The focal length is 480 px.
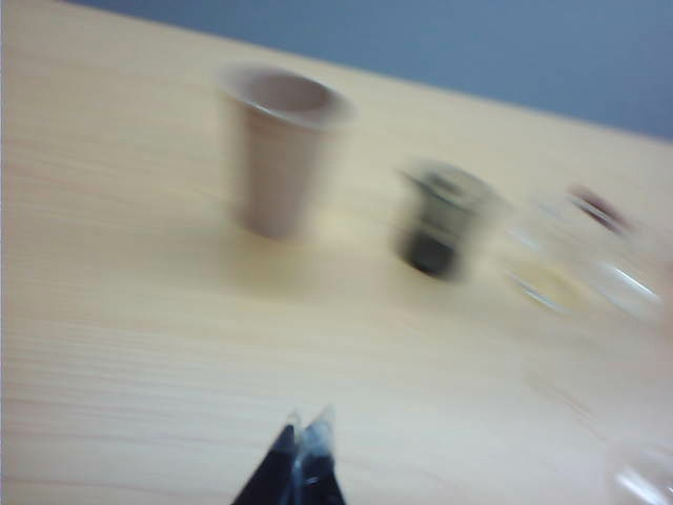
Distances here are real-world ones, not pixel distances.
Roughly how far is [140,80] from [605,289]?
0.467 metres

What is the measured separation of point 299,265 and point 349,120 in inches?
10.45

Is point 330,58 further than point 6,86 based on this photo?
Yes

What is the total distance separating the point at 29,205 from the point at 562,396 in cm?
34.5

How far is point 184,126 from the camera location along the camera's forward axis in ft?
1.396

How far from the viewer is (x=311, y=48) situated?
65.3 cm

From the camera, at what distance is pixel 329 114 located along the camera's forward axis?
31.2 centimetres

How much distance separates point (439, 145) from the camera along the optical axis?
0.542 meters

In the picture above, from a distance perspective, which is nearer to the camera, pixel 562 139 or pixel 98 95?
pixel 98 95

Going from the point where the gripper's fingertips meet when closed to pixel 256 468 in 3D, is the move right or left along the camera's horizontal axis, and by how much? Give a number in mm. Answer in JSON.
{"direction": "left", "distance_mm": 29}

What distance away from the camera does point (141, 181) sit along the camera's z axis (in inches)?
13.62

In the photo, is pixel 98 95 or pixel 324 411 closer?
pixel 324 411

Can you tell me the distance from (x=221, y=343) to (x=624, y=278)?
34.5 centimetres

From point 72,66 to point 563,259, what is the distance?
0.487 m

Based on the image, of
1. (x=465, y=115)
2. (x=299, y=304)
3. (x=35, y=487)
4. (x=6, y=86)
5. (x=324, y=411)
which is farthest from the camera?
(x=465, y=115)

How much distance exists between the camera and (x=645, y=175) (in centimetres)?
63.6

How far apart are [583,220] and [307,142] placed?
33.1cm

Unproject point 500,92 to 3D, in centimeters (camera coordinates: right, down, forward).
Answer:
(23.0, -24.1, 71.4)

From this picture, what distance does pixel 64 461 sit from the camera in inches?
7.50

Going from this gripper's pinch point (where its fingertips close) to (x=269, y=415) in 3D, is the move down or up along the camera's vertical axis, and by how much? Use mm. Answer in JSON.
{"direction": "down", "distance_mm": 39}

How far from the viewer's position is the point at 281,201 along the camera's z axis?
0.310m

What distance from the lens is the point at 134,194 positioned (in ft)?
1.092

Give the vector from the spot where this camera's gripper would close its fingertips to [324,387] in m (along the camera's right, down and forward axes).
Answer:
(-0.002, 0.032, 0.154)

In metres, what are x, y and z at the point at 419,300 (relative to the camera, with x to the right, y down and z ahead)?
(0.050, 0.031, 0.322)

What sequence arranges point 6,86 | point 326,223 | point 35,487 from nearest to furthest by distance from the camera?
point 35,487
point 326,223
point 6,86

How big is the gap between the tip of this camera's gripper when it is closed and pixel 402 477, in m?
0.147

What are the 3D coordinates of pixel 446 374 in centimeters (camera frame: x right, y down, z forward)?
(5.8, 7.0, 27.7)
